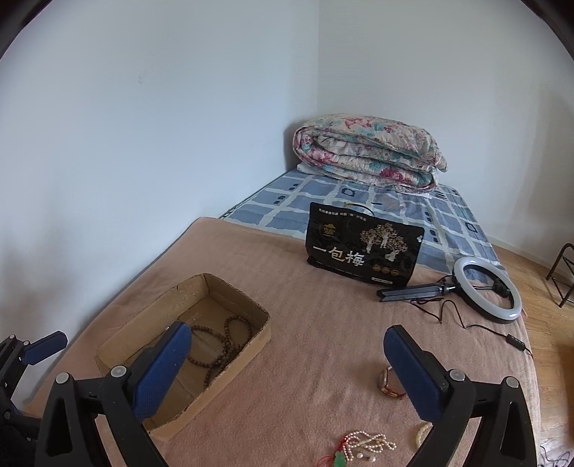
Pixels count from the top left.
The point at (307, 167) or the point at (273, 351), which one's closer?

The point at (273, 351), by the look of it.

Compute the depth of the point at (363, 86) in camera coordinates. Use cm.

The point at (363, 86) sits about 121.4 centimetres away.

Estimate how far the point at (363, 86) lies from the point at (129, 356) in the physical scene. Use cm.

~165.9 centimetres

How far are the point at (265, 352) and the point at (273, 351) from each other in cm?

Roughly 1.4 centimetres.

